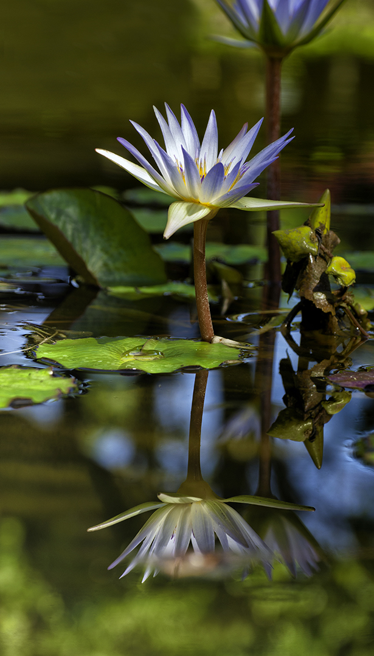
**Question:** Width of the brown flower stem @ [276, 166] please. Use cm.
**Answer:** 0.9 centimetres

**Question:** How far does the camera sit from the brown flower stem @ [276, 166] (cm)?
**Answer:** 53.1 centimetres

